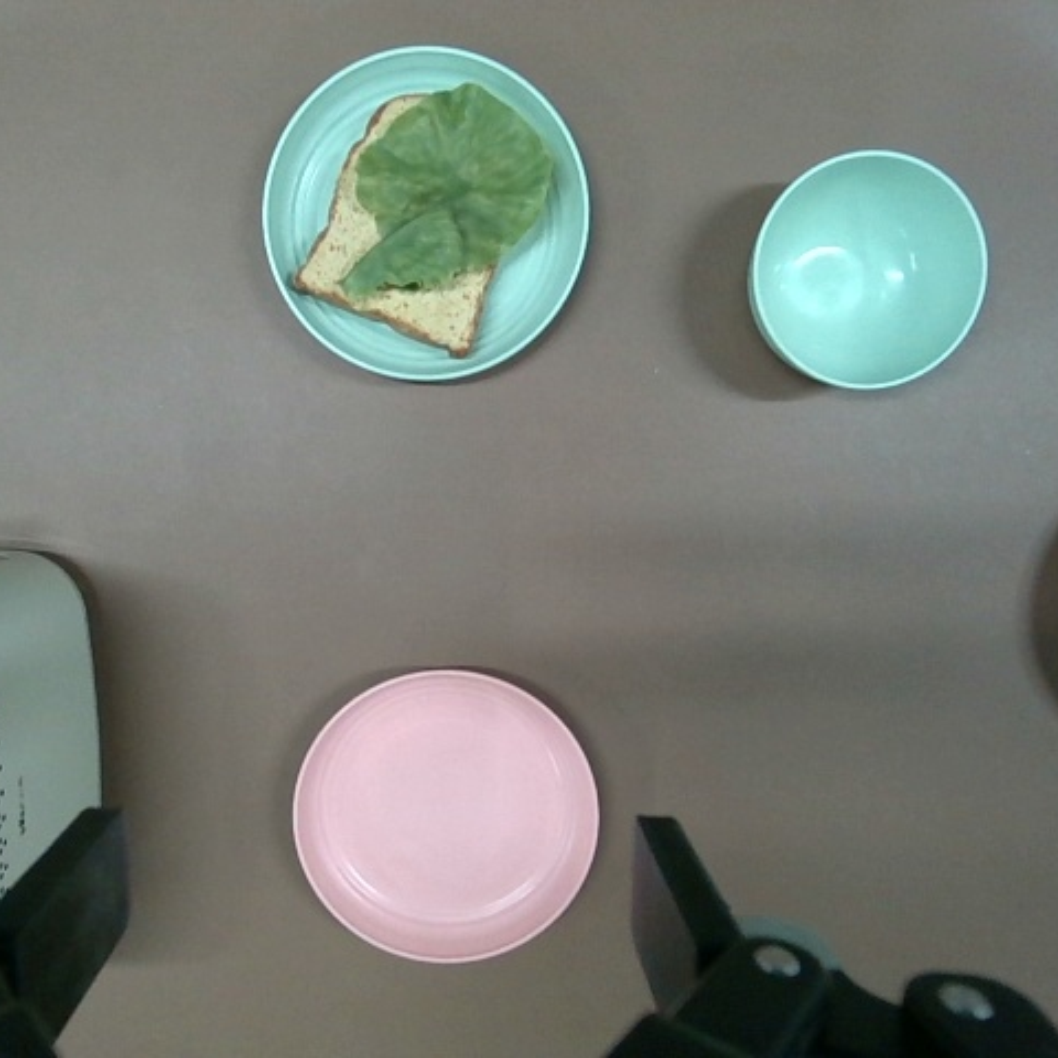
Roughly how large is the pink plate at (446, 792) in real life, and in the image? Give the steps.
Actual size ≈ 19.9 cm
Edges: (294, 816), (598, 816)
Apparent size = 598 − 294 = 304 px
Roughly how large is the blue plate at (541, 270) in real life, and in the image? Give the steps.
Actual size ≈ 20.1 cm
Edges: (425, 47), (425, 380)
Apparent size = 380 − 47 = 333 px
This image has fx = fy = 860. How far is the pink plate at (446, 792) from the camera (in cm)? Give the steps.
Depth = focal length × actual size ÷ apparent size = 860 × 19.9 ÷ 304 = 56.3 cm
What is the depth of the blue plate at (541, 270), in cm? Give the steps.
Depth = focal length × actual size ÷ apparent size = 860 × 20.1 ÷ 333 = 51.9 cm
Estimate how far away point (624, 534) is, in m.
0.56
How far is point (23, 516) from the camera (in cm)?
56.2
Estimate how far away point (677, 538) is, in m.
0.56
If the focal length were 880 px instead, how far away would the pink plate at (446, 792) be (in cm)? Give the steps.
Depth = focal length × actual size ÷ apparent size = 880 × 19.9 ÷ 304 = 57.6 cm
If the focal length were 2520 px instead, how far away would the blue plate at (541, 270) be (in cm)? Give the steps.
Depth = focal length × actual size ÷ apparent size = 2520 × 20.1 ÷ 333 = 152.1 cm
